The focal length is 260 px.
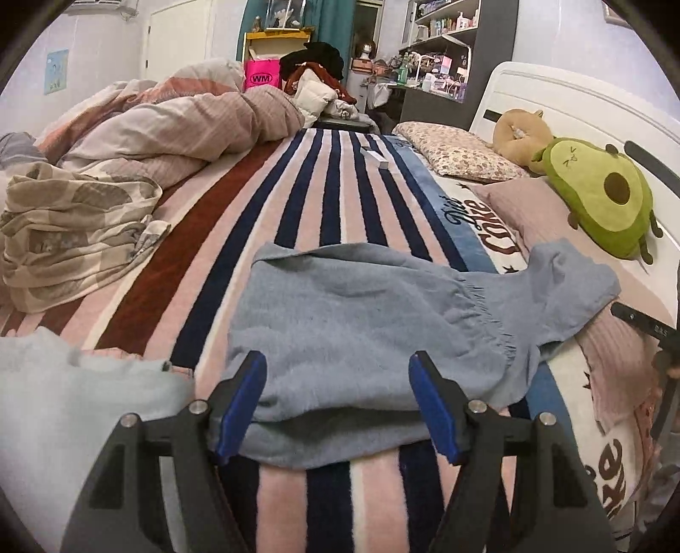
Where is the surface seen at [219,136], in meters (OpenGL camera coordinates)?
(-0.290, 0.365, -0.513)

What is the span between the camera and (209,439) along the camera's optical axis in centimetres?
6.1

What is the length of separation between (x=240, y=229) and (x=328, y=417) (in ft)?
1.035

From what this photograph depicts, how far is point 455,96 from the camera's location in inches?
41.06

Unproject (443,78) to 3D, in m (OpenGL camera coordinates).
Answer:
(0.588, 1.162, -1.018)

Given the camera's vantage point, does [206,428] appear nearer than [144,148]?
Yes

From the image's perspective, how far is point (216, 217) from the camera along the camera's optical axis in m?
0.401

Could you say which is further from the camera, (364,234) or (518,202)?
(518,202)

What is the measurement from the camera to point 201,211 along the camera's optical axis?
1.347 ft

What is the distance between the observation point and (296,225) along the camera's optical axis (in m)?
0.410

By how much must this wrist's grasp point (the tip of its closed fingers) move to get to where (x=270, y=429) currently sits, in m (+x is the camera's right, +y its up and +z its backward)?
(-0.044, -0.060, -0.020)

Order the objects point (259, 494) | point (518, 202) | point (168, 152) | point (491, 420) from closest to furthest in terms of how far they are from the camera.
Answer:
point (491, 420) → point (259, 494) → point (168, 152) → point (518, 202)

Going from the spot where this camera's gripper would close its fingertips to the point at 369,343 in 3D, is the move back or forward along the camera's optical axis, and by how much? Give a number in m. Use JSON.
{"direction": "forward", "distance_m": 0.075}

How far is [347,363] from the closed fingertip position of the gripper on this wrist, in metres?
0.057

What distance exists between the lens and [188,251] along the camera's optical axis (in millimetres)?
327

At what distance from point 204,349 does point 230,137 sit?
0.571 meters

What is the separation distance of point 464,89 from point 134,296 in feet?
5.341

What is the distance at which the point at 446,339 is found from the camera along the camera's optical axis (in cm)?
21.5

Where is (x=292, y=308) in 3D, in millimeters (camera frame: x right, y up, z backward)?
(-42, -20, -234)

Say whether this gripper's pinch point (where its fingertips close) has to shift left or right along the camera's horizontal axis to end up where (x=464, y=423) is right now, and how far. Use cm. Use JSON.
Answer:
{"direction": "right", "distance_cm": 4.0}

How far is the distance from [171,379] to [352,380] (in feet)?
0.394

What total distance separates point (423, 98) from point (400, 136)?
29.2cm

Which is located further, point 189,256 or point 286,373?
point 189,256

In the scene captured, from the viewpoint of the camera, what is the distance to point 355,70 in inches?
80.44

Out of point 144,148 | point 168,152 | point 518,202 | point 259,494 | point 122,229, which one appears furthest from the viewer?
point 518,202

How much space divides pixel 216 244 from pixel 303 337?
231 mm

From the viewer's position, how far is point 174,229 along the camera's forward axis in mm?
361
